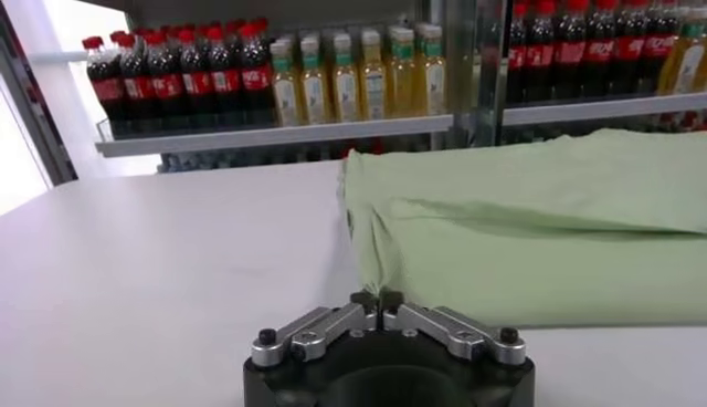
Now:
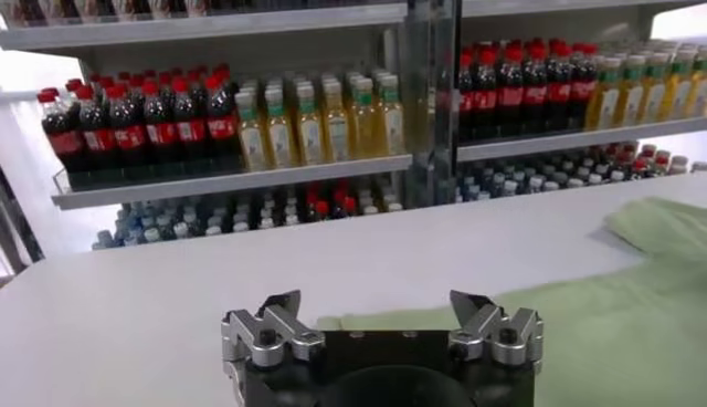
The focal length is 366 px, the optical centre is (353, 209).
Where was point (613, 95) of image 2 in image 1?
[696, 53]
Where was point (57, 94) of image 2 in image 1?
[102, 42]
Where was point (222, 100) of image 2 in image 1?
[257, 50]
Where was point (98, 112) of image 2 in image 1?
[138, 61]
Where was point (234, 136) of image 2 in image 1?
[268, 88]
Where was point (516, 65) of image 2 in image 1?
[579, 17]
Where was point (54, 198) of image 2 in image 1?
[97, 145]
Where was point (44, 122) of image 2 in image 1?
[89, 69]
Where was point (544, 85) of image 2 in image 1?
[610, 40]
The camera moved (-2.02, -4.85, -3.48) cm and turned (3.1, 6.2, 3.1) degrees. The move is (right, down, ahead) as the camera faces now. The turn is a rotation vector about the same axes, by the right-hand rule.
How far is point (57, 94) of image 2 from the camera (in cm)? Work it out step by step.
Match in image 1: (102, 42)
Lens distortion: small
With the camera's turn undone = (102, 42) rotated by (-3.1, -6.2, -3.1) degrees = (37, 68)
Parallax in y = 68 − 94 = -26 px
Pixels from centre = 68 − 209 = -141 px
Depth = (focal length × move down − pixels from centre × move ahead) ÷ parallax = (366 × (-4.85) − (-141) × (-3.48)) ÷ (-26) = (-1775.1 − 490.68) ÷ (-26) = -2265.78 ÷ (-26) = 87.1 cm
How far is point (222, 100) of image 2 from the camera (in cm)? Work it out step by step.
Match in image 1: (257, 50)
Lens distortion: small
With the camera's turn undone = (257, 50) rotated by (-3.1, -6.2, -3.1) degrees = (208, 74)
Parallax in y = 74 − 100 = -26 px
Pixels from centre = 74 − 209 = -135 px
Depth = (focal length × move down − pixels from centre × move ahead) ÷ parallax = (366 × (-4.85) − (-135) × (-3.48)) ÷ (-26) = (-1775.1 − 469.8) ÷ (-26) = -2244.9 ÷ (-26) = 86.3 cm
